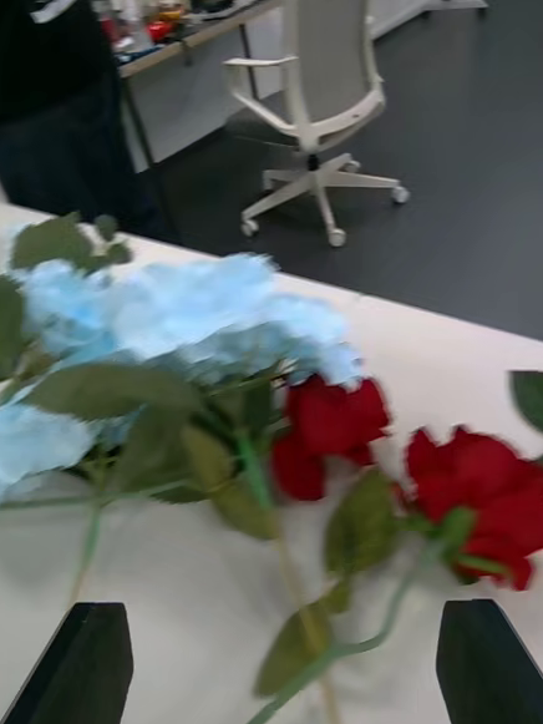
1. Which is farther out, the surface at (224, 629) or the surface at (5, 540)?
Options: the surface at (5, 540) | the surface at (224, 629)
the surface at (5, 540)
2. The surface at (203, 192) — depth?
Options: 253.2 centimeters | 371.2 centimeters
253.2 centimeters
3. From the camera, how far is the surface at (66, 244)?
Options: 41.7 centimeters | 87.3 centimeters
41.7 centimeters
4. ok so the surface at (446, 99) and the surface at (176, 540), which one is further away from the camera in this shot
Options: the surface at (176, 540) | the surface at (446, 99)
the surface at (446, 99)
5. Is the surface at (341, 285) less than 300 centimeters away from where the picture was taken?
Options: Yes | No
Yes
6. What's the straight distance from the surface at (5, 540) over to the surface at (341, 285)?
Options: 53.3 centimeters | 260.0 centimeters | 90.4 centimeters | 153.3 centimeters
153.3 centimeters
7. Now find how far the surface at (176, 540) is from the surface at (224, 629).
Options: 7.0 centimeters | 3.5 centimeters
7.0 centimeters
